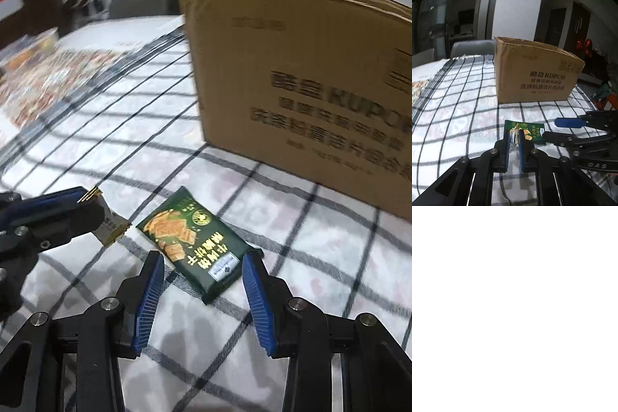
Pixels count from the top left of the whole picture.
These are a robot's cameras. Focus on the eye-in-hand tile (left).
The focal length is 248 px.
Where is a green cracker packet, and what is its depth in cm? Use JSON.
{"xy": [199, 248], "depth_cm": 16.7}
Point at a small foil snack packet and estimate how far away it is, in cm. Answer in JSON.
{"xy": [109, 225], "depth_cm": 14.5}
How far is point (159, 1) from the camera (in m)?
0.674
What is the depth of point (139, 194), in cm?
21.8
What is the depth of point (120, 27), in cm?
68.2
